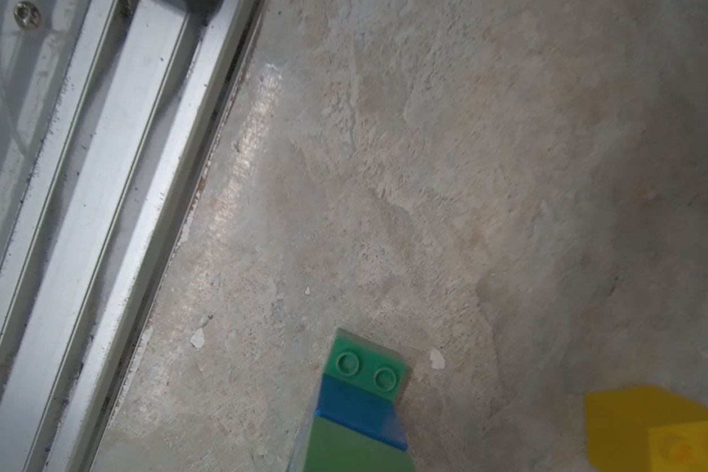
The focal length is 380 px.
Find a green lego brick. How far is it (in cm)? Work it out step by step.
Position in the image: (362, 362)
Opposite edges: (330, 350), (403, 380)
Size in the image = √((403 - 330)² + (380 - 350)²) = 79 px
Real size ≈ 3.2 cm
Depth = focal length · real size / size in the image = 380 · 3.2 / 79 = 15.4 cm
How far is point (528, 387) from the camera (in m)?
0.176
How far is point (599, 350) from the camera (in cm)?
17.4
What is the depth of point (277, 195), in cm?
17.0
